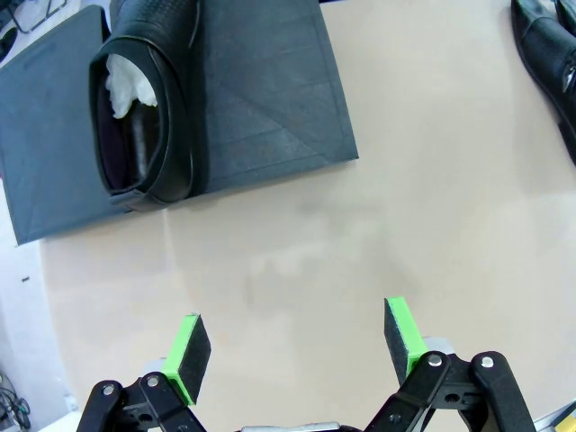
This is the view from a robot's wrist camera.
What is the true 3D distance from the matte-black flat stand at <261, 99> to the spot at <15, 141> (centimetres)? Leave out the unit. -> 32.9
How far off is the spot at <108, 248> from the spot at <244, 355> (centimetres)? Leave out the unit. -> 21.7
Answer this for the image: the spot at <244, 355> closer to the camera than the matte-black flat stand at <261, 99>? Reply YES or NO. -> NO
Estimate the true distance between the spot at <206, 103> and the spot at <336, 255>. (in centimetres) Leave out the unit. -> 19.9
